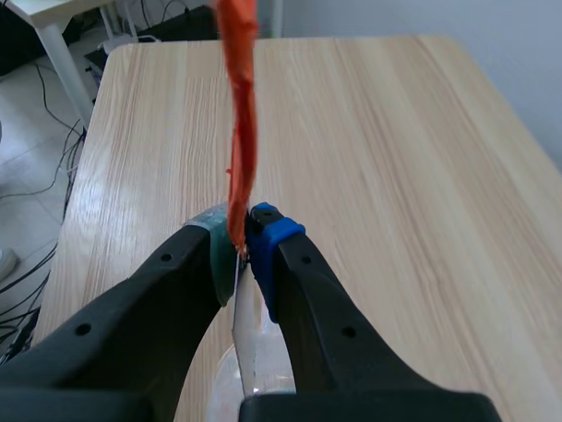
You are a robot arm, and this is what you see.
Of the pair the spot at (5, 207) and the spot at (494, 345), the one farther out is the spot at (5, 207).
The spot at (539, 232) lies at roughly 40.0 centimetres from the camera.
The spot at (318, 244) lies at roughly 38.3 centimetres from the camera.
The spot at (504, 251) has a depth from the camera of 38.4 centimetres.
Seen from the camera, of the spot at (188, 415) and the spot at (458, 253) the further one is the spot at (458, 253).
